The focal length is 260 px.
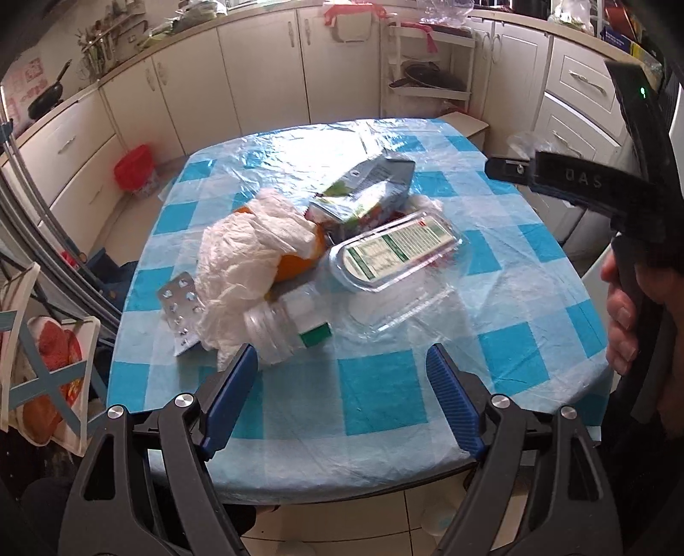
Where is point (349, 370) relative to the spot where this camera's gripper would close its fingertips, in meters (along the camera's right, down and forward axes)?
(0.007, 0.031, 0.049)

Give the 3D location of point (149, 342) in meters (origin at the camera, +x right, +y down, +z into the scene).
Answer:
(-0.178, 0.060, 0.194)

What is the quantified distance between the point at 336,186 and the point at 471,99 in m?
1.15

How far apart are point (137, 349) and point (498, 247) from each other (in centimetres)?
37.4

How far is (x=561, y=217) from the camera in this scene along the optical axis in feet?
1.70

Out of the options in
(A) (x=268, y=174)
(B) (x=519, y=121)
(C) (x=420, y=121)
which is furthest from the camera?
(B) (x=519, y=121)

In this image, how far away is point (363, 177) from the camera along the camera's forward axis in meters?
0.25

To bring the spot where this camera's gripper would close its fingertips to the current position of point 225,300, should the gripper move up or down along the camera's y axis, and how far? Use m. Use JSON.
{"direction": "up", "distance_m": 0.020}

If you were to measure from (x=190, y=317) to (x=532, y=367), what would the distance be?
0.968 feet

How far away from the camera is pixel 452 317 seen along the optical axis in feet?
0.65

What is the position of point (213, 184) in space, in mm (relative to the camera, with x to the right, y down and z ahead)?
(-183, -134, 331)

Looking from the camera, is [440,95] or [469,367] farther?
[440,95]

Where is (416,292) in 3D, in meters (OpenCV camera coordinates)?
(0.063, 0.012, 0.213)

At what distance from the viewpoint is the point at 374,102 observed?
1.13 meters

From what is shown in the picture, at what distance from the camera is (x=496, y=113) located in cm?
77.5

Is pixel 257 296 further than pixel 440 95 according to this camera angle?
No

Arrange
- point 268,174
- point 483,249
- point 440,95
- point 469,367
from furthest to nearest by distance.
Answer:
1. point 440,95
2. point 268,174
3. point 483,249
4. point 469,367

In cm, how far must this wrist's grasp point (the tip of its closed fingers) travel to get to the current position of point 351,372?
5.8

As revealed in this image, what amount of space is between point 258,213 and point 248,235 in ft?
0.07

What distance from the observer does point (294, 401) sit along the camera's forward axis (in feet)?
0.55

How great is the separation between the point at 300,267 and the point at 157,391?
0.17 m

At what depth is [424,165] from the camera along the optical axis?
1.077ft

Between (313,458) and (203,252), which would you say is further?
(203,252)

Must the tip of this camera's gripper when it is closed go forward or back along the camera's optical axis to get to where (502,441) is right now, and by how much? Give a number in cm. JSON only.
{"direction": "back", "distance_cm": 7.7}

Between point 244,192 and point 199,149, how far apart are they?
1.27 meters

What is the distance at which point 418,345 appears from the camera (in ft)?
0.61

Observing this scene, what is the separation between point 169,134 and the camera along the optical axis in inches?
42.10
